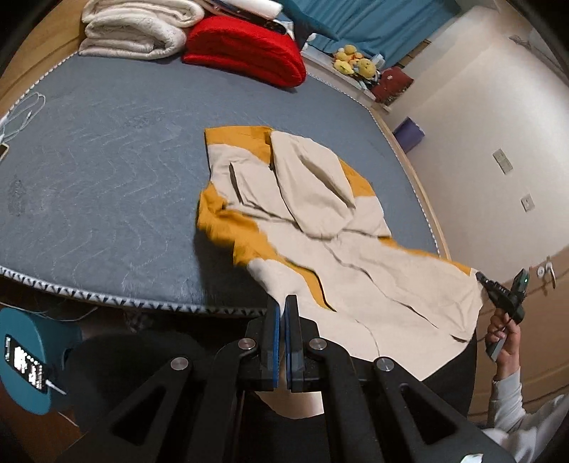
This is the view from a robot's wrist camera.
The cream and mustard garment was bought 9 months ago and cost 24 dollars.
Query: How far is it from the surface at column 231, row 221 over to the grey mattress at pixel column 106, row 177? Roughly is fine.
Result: 27 centimeters
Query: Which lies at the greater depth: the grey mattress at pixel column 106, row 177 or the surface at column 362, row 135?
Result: The surface at column 362, row 135
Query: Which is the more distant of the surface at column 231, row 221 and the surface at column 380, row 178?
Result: The surface at column 380, row 178
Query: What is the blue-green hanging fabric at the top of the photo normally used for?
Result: Covering a window
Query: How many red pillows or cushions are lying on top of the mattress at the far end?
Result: One
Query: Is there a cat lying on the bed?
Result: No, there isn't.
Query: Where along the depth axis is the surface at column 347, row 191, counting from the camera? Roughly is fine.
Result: 57 centimeters
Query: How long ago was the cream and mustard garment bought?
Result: 9 months ago
